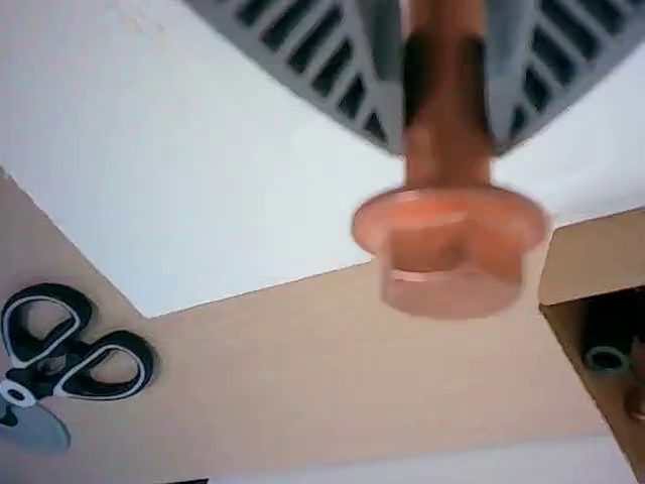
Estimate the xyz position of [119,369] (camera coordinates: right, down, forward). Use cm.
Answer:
(-12.4, 8.6, 29.6)

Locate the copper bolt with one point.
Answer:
[448,246]

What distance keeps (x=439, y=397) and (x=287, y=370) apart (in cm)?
11.2

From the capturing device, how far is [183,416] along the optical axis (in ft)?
1.028

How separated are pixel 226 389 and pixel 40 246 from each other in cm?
15.3

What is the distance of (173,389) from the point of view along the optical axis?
0.305 m

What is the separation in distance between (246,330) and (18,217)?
6.64 inches

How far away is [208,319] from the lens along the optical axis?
30.7cm

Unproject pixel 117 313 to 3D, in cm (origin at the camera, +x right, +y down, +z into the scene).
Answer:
(-12.5, 4.9, 29.6)

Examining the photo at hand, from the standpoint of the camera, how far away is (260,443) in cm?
31.8

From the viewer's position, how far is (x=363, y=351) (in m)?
0.328

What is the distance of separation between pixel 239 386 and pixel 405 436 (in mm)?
118

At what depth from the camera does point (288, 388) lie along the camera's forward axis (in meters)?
0.306

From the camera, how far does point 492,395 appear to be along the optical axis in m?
0.339

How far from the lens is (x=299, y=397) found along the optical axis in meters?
0.307
